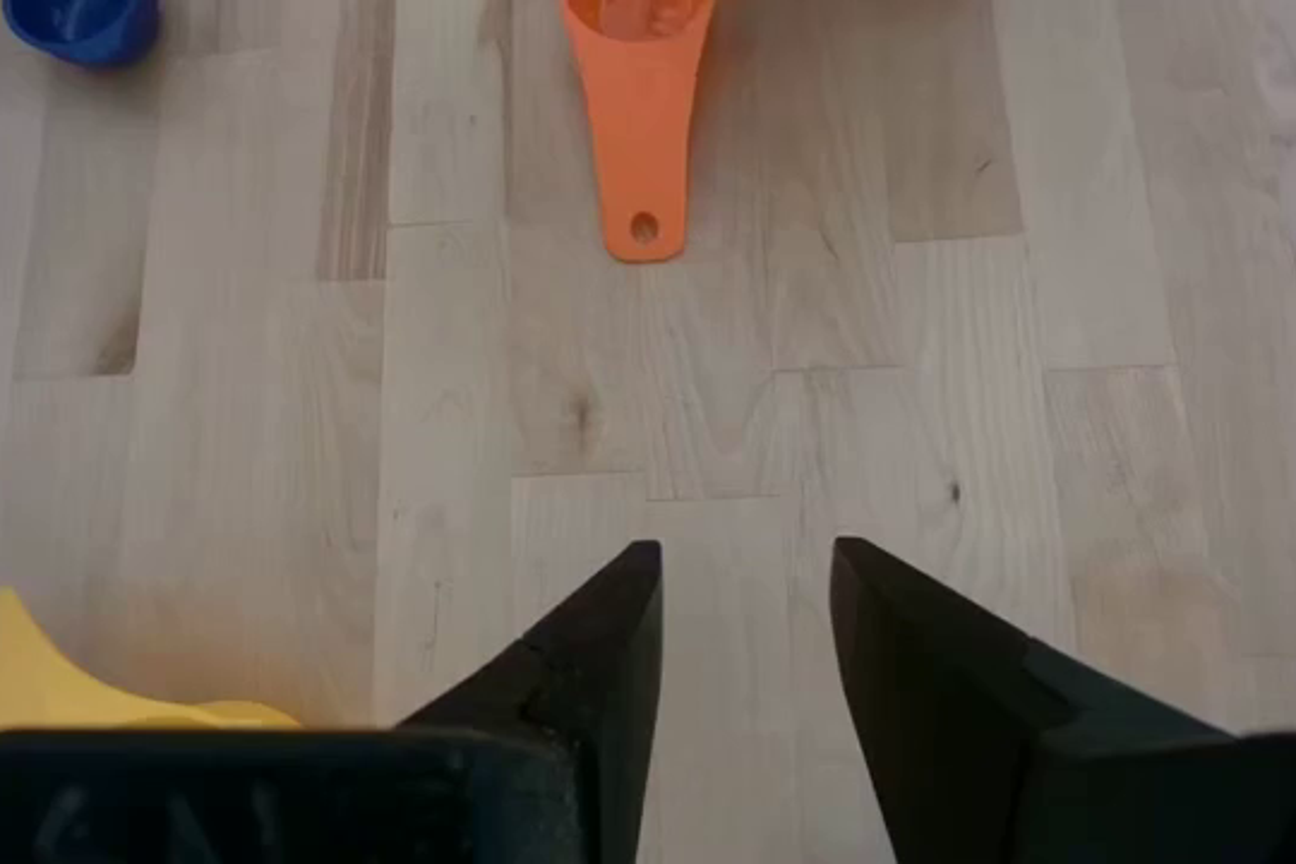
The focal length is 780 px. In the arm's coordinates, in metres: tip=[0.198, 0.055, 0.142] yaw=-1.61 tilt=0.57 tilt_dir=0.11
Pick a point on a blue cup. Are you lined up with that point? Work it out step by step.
Blue cup: at (106, 44)
Where the gripper would land: (742, 584)
Error right in the image ≈ -0.231 m
Error up in the image ≈ 0.193 m
Image right, in the arm's axes = (cos(yaw), sin(yaw)) = (cos(-1.61), sin(-1.61)) = (-0.039, -0.999)
Image up, in the arm's axes = (-sin(yaw), cos(yaw)) = (0.999, -0.039)
Move = error right × image right + error up × image up = -0.231 × (-0.039, -0.999) + 0.193 × (0.999, -0.039) = (0.202, 0.223) m
Goal = tip + move = (0.198, 0.055) + (0.202, 0.223) = (0.400, 0.278) m
Length of the move = √(0.202² + 0.223²) = 0.301 m
Lined up (within 0.02 m)? 0.301 ≥ 0.02, so no
